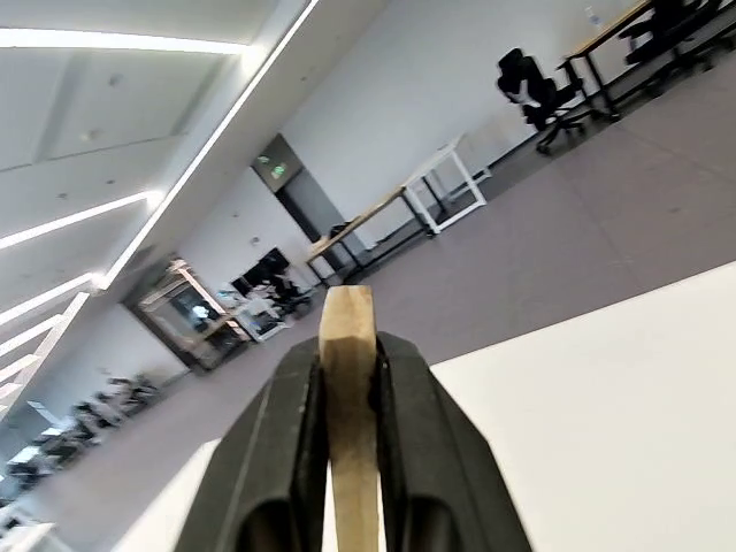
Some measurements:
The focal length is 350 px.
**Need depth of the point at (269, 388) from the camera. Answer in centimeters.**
Roughly 7.5 cm.

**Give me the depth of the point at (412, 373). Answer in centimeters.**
That's 7.6 cm.

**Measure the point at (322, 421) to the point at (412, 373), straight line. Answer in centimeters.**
That's roughly 2.3 cm.

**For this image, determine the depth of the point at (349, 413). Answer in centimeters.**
The depth is 8.2 cm.

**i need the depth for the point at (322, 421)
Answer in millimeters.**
Approximately 78 mm.

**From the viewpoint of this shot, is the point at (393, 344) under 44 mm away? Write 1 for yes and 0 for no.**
0

